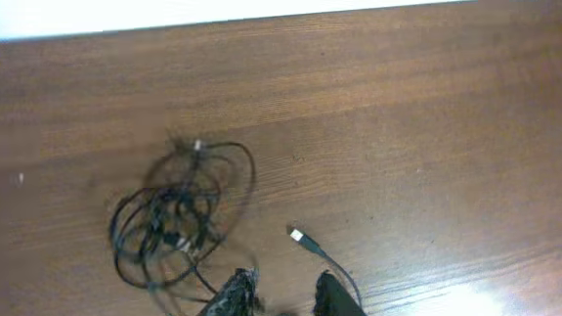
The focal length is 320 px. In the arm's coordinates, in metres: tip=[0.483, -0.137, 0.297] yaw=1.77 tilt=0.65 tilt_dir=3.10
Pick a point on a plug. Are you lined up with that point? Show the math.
Plug: pixel (297, 235)
Going straight down, the gripper lands at: (244, 246)
Gap right in the image ~ 0.066 m
Gap up in the image ~ 0.014 m
Image right, in the arm's axes = (cos(yaw), sin(yaw)) = (cos(1.77), sin(1.77)) = (-0.198, 0.980)
Image up, in the arm's axes = (-sin(yaw), cos(yaw)) = (-0.980, -0.198)
Move = gap right * image right + gap up * image up = 0.066 * (-0.198, 0.980) + 0.014 * (-0.980, -0.198) = (-0.027, 0.062) m
Target = tip + move = (0.483, -0.137) + (-0.027, 0.062) = (0.456, -0.075) m
Distance to move = sqrt((-0.027)**2 + 0.062**2) = 0.068 m
Lined up (within 0.02 m)? 0.068 >= 0.02, so no
